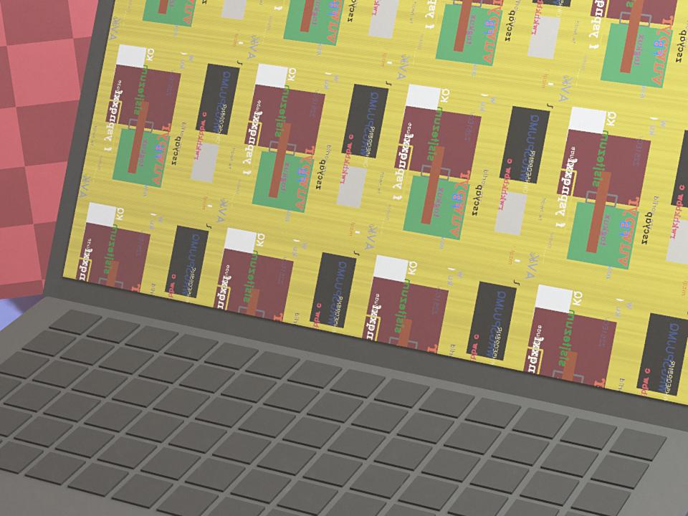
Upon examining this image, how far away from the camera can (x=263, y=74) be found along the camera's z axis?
77.1 cm

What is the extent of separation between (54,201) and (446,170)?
381mm

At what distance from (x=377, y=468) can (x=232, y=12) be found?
216mm

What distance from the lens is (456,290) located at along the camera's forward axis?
2.383 ft

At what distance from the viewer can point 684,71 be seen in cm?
69.5

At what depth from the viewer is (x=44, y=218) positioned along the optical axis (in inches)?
41.66

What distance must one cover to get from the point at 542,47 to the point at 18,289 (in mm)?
453

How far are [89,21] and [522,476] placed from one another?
45.1 cm

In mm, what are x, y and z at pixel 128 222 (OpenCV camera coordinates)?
(-91, -15, 793)

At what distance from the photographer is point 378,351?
73.9cm

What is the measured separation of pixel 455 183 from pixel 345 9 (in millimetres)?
88

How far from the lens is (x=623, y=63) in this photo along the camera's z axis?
0.706 m

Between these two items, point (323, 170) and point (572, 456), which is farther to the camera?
point (323, 170)

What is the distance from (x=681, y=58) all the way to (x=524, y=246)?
0.092 meters

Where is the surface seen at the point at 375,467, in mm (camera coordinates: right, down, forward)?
(11, 75, 673)

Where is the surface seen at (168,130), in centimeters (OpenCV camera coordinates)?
(-7.4, -5.4, 78.8)

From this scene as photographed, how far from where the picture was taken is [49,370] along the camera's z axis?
749mm

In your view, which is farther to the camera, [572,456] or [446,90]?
[446,90]

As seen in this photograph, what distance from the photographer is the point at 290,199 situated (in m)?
0.761

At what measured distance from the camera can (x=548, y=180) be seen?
0.714m

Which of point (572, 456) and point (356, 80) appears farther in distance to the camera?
point (356, 80)
